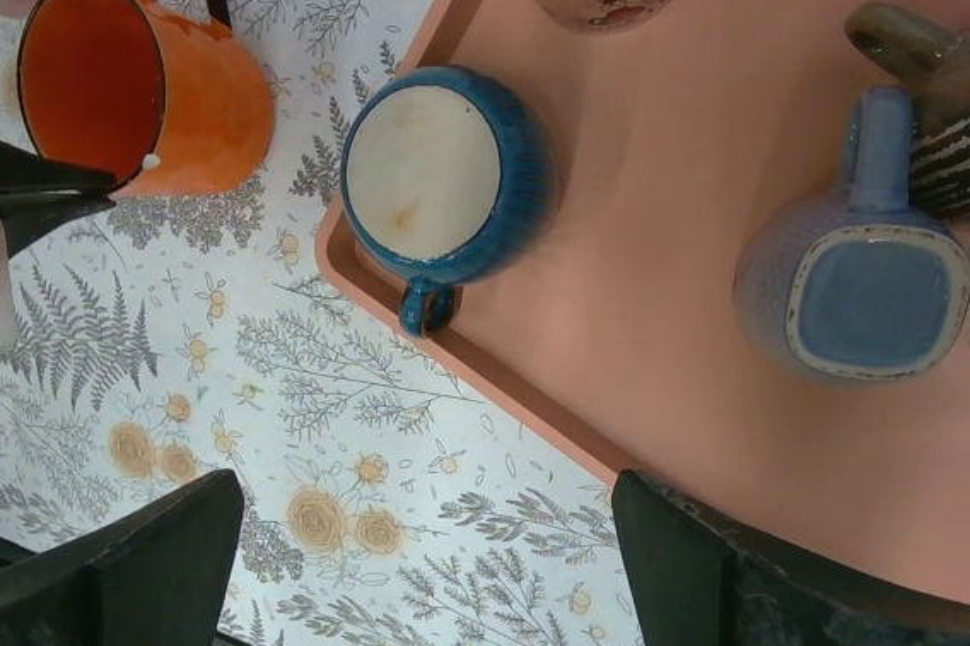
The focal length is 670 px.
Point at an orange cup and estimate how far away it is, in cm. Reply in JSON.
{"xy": [137, 91], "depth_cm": 35.1}
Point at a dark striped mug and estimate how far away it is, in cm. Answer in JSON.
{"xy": [919, 52], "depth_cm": 20.4}
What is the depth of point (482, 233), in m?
0.244
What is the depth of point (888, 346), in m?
0.184
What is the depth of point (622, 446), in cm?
31.0
